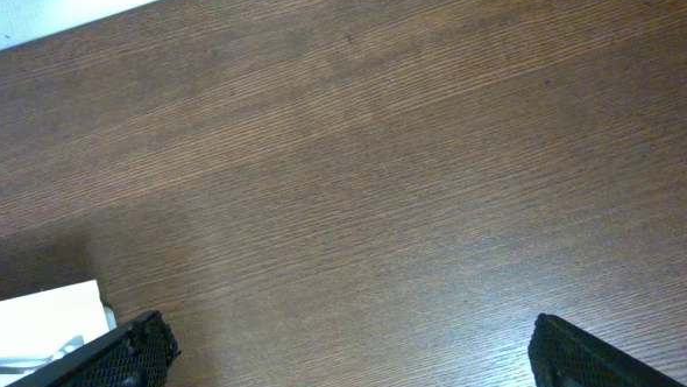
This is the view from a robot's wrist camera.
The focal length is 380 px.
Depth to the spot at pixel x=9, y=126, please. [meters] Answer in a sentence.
The estimated depth of the spot at pixel x=9, y=126 from the camera is 0.323 meters.
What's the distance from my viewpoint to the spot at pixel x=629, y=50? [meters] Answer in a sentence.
In camera coordinates, the spot at pixel x=629, y=50 has a depth of 0.293 meters.
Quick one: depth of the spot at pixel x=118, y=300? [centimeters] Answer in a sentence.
In this image, the depth of the spot at pixel x=118, y=300 is roughly 31.5 centimeters.
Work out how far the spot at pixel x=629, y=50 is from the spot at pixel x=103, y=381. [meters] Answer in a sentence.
The spot at pixel x=629, y=50 and the spot at pixel x=103, y=381 sit about 0.382 meters from each other.
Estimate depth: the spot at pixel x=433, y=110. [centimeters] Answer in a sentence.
From the viewpoint of this photo, the spot at pixel x=433, y=110 is 30.2 centimeters away.
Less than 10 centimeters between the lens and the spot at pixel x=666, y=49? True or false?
false
